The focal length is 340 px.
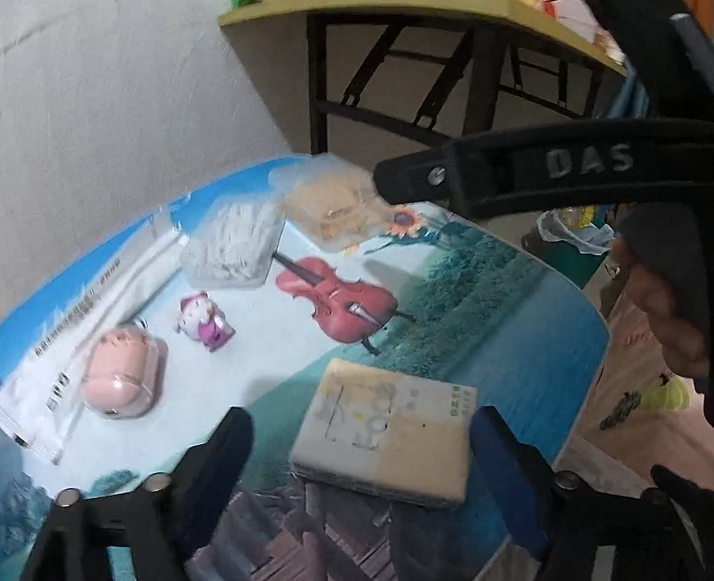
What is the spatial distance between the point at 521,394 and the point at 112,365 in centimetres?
19.5

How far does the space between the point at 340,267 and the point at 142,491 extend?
17.2cm

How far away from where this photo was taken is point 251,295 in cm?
19.8

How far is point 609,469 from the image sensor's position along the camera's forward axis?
171 millimetres

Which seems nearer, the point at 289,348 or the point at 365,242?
the point at 289,348

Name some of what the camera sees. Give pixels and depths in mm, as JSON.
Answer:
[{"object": "white flat packet", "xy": [84, 332], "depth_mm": 152}, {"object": "pink case", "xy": [120, 380], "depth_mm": 125}, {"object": "tissue pack", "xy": [388, 433], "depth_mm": 113}, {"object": "low table", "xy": [475, 287], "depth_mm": 199}]

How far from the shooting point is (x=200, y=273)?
7.72 inches

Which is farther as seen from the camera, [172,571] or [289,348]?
[289,348]

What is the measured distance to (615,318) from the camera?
28.08 inches

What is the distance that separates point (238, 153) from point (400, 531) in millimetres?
810

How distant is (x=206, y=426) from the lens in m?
0.137

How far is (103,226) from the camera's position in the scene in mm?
577

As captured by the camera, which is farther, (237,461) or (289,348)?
(289,348)

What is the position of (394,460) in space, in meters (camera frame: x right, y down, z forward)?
(0.013, 0.057, 0.106)

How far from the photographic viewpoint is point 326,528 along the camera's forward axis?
0.346 feet

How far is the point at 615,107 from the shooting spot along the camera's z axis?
2.678 feet

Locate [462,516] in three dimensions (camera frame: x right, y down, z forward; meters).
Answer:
(0.041, 0.086, 0.107)

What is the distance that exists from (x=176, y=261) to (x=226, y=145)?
0.603m
